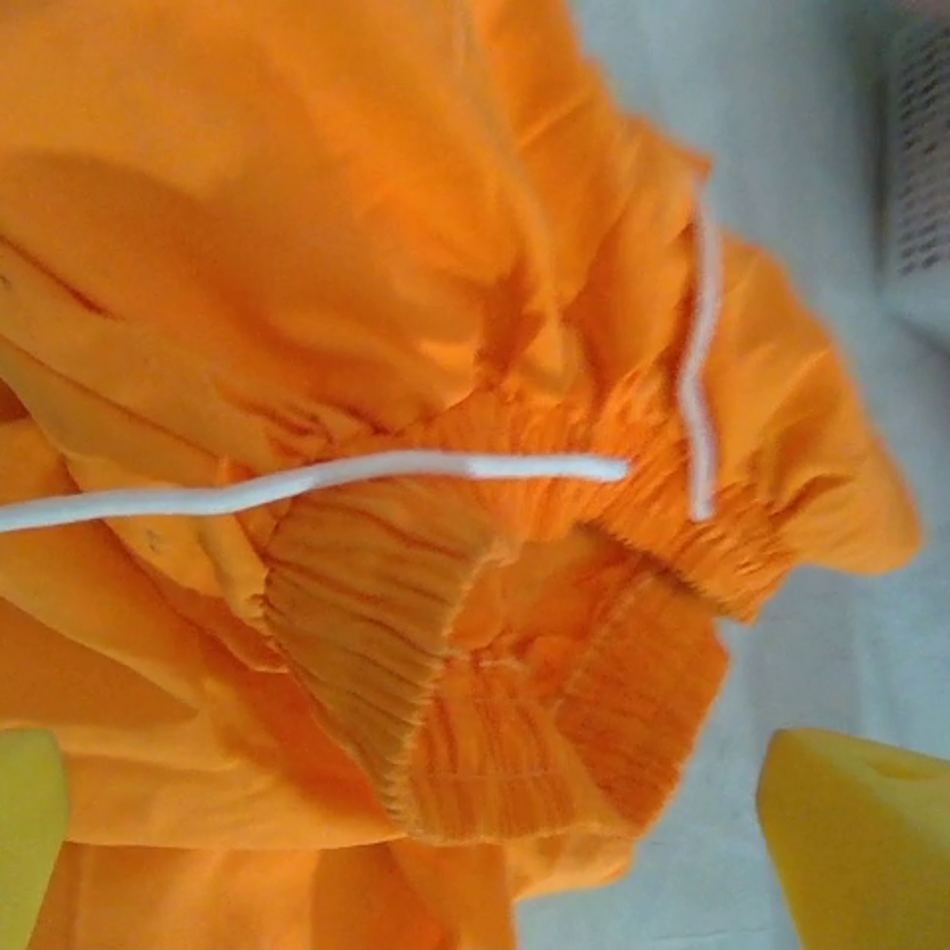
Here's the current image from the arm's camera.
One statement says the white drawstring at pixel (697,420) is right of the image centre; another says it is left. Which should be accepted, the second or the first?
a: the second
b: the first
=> b
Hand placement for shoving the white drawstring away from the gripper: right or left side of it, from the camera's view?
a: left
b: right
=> a
